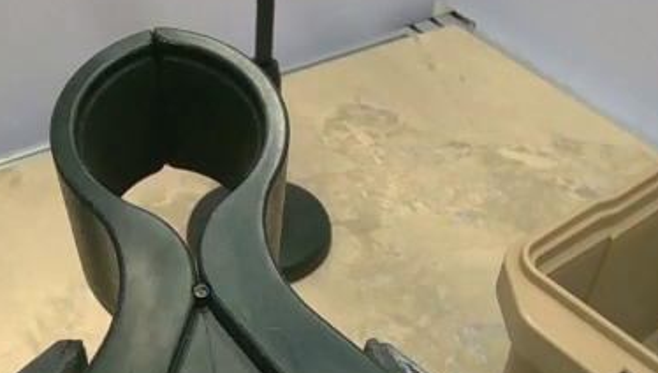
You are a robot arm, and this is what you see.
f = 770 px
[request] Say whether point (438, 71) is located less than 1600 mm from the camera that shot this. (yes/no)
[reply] Yes.
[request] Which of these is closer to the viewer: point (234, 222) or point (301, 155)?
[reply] Point (234, 222).
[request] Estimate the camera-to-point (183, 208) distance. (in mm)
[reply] 609 mm.
